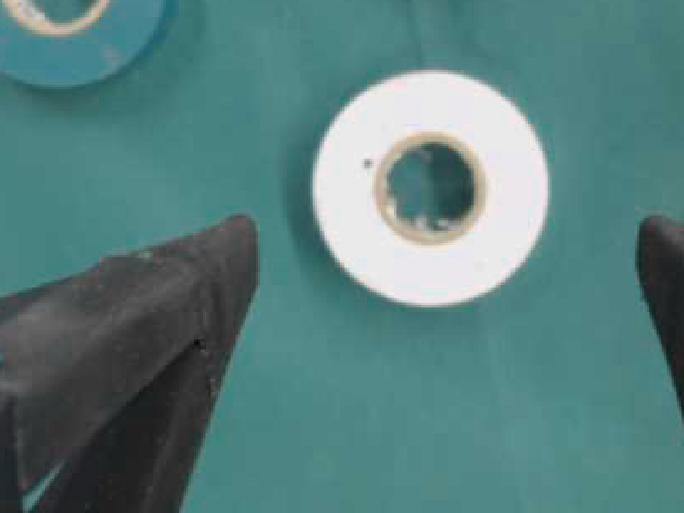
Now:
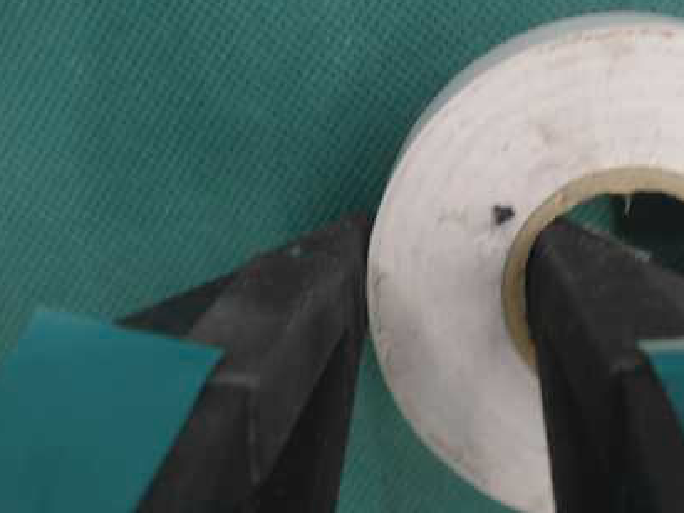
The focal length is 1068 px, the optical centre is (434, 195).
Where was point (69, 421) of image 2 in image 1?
on the gripper
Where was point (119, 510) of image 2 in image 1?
on the gripper
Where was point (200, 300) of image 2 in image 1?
on the gripper
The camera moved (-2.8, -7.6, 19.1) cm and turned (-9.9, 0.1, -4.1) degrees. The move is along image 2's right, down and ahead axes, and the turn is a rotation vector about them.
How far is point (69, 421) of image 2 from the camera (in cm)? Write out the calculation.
Match in image 1: it moves with the camera, so can't triangulate
Depth by eye: about 7.6 cm
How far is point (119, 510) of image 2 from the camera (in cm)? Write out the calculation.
Match in image 1: it moves with the camera, so can't triangulate
Depth by eye: about 6.7 cm
